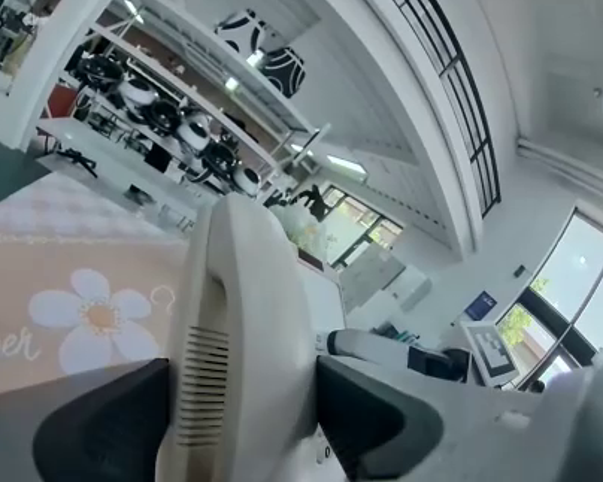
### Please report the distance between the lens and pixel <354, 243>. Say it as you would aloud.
five hundred three centimetres

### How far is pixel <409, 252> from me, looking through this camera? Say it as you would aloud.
four hundred eleven centimetres

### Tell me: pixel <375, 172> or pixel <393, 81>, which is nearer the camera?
pixel <393, 81>

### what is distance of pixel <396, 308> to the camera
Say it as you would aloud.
three hundred thirty-eight centimetres

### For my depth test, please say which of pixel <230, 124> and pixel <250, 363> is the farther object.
pixel <230, 124>

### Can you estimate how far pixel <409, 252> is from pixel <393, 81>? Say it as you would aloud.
three hundred eight centimetres

